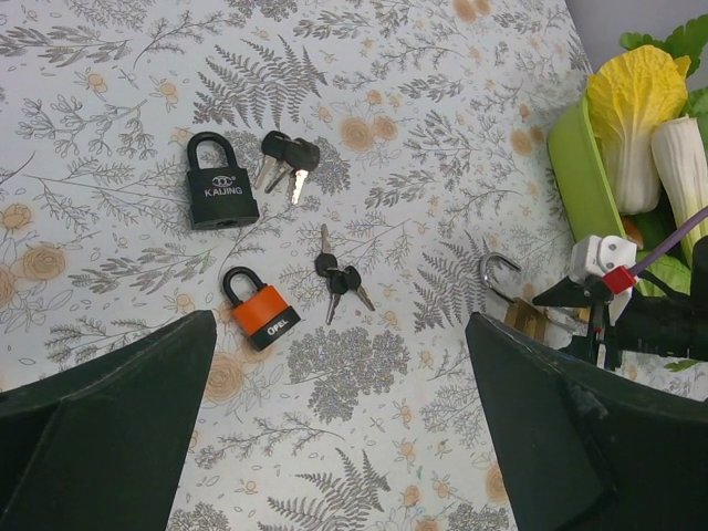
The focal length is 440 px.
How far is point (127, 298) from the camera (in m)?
0.344
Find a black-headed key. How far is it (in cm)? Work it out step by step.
Pixel: (352, 279)
Edges: (346, 266), (367, 308)
Size in the image = √((367 − 346)² + (308 − 266)²) = 47 px
Physical size ≈ 4.8 cm
Depth = focal length × physical size / size in the image = 440 × 4.8 / 47 = 44.9 cm
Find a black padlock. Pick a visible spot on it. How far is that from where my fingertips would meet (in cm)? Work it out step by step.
Where the fingertips would meet: at (341, 322), depth ≈ 14.9 cm
Black padlock: at (222, 199), depth ≈ 36.7 cm
Ahead = object depth − fingertip depth = 36.7 − 14.9 = 21.8 cm
Right of the fingertips ≈ -10.2 cm
Down from the fingertips ≈ -7.7 cm
Distance = √(ahead² + right² + down²) = √(21.8² + (-10.2)² + (-7.7)²) = 25.3 cm
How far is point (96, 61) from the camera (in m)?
0.368
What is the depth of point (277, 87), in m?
0.442
